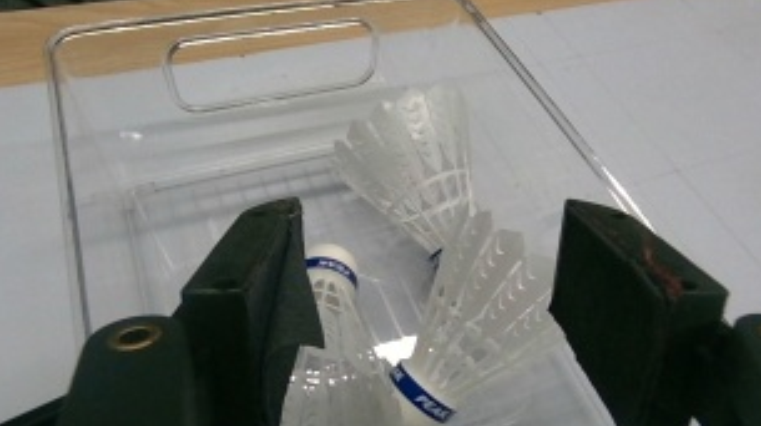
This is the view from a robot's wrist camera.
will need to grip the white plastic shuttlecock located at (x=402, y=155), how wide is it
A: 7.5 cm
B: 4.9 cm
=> B
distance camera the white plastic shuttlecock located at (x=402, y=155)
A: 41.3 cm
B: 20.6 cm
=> B
